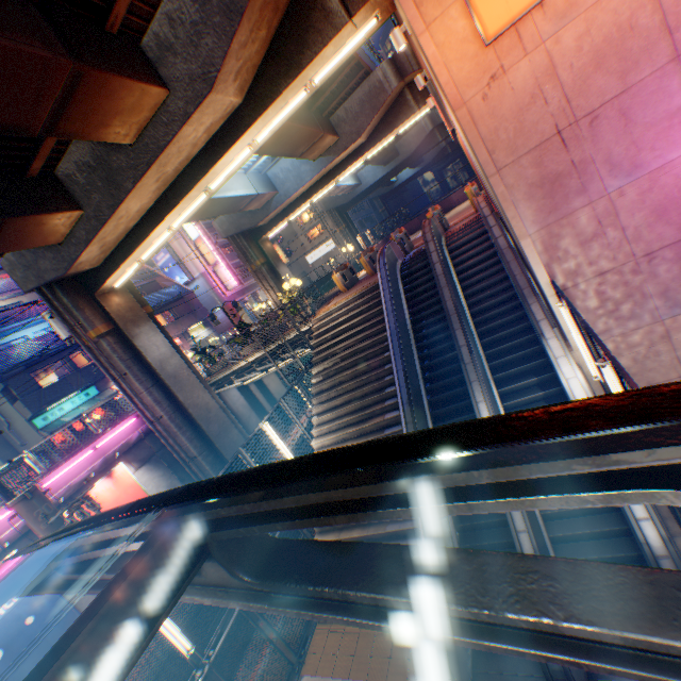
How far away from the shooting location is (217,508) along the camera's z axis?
5.86 ft

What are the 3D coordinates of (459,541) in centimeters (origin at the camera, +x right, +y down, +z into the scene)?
(288, 486, 826)

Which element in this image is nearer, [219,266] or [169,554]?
[169,554]

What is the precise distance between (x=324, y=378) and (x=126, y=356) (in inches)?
372

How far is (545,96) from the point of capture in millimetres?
6406

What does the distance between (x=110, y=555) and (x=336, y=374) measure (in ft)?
33.6

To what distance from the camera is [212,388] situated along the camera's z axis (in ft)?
61.0

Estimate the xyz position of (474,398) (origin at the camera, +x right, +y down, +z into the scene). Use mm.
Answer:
(3297, 1432, 8406)

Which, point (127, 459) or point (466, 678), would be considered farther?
point (127, 459)

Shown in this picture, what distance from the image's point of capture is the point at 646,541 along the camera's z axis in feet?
18.5

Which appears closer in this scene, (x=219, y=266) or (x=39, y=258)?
(x=39, y=258)

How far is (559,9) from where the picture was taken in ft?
19.3

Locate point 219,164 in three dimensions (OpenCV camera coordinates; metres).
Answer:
(-3.90, -5.69, 11.00)

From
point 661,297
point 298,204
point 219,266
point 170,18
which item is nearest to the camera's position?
point 661,297

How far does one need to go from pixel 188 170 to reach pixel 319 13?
19.3 feet

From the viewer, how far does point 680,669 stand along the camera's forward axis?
129 cm

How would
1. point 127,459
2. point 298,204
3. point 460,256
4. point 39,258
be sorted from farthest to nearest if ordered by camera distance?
point 298,204 > point 127,459 > point 39,258 > point 460,256

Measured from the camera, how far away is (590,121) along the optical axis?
6359 mm

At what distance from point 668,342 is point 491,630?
8841 millimetres

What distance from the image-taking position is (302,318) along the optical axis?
640 inches

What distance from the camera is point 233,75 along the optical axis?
346 inches

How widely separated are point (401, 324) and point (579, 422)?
34.2ft

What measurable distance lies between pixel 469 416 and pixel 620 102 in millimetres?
7310
